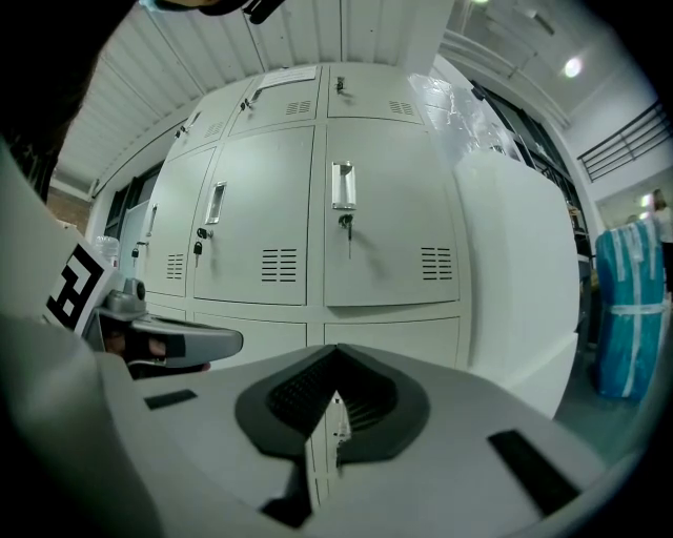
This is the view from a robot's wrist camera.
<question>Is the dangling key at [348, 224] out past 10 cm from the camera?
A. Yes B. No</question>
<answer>A</answer>
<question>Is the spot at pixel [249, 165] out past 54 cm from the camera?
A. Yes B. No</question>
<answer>B</answer>
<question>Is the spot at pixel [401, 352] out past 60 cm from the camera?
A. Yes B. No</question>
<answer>B</answer>
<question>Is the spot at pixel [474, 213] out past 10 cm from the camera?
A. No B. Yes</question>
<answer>B</answer>
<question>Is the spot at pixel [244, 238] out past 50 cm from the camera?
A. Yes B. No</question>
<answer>B</answer>
